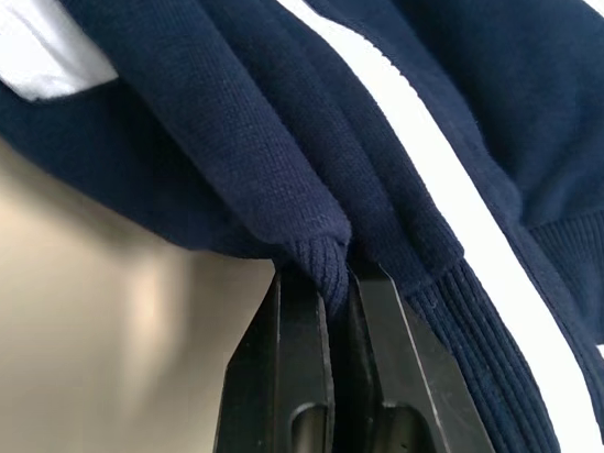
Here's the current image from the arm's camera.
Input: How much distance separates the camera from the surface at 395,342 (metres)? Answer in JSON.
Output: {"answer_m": 0.065}
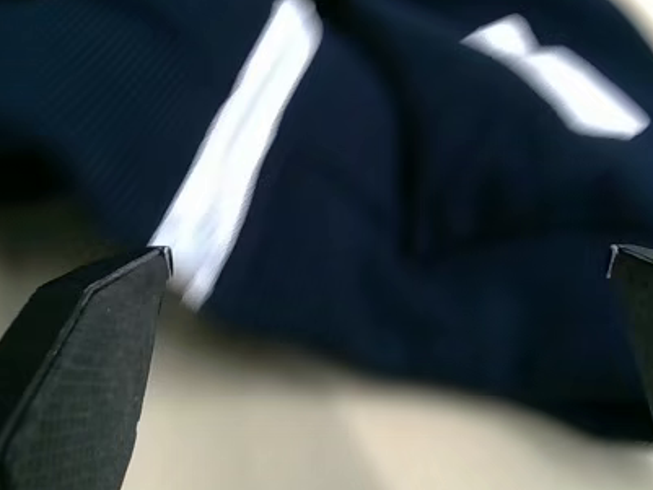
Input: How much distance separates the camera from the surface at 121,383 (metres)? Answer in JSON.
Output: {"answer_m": 0.083}
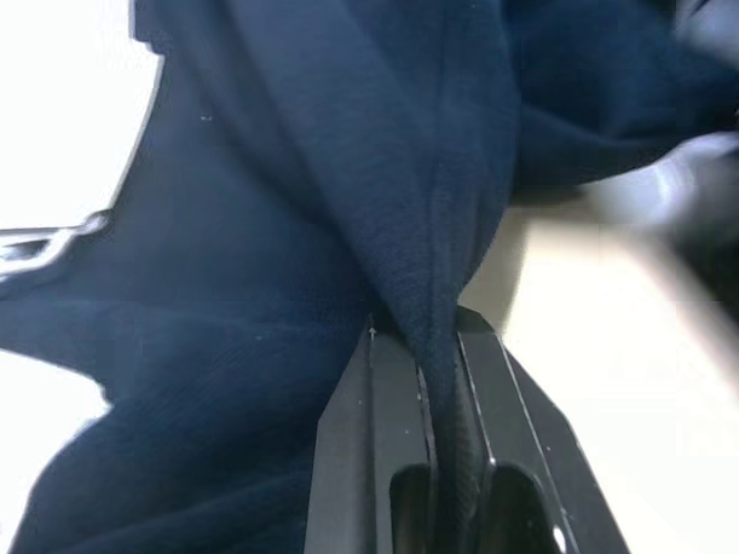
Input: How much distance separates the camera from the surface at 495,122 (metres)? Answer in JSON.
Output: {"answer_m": 0.110}
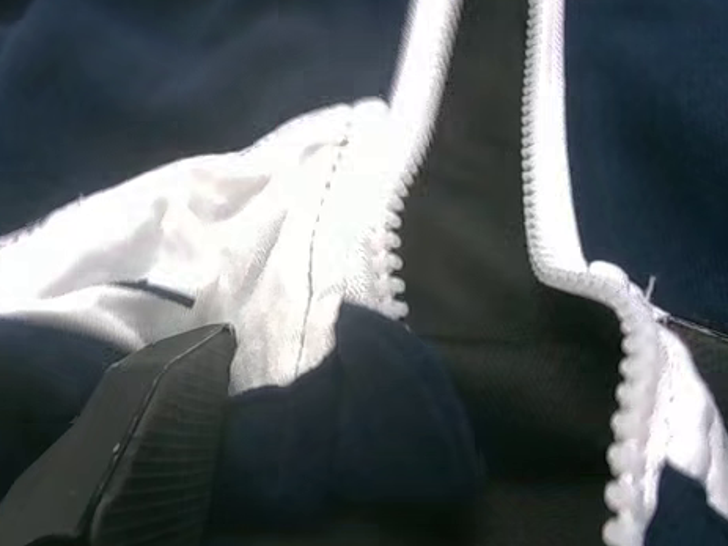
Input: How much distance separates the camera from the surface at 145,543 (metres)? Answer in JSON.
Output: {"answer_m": 0.066}
